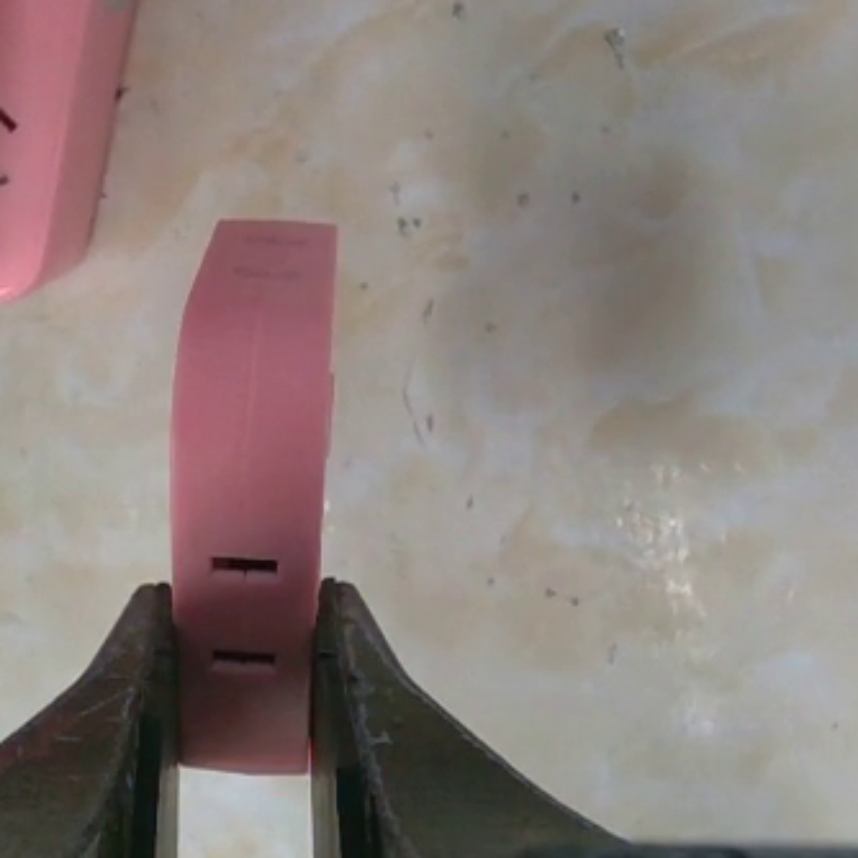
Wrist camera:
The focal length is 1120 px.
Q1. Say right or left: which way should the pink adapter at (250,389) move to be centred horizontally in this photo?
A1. Right.

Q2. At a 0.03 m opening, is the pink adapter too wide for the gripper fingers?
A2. No.

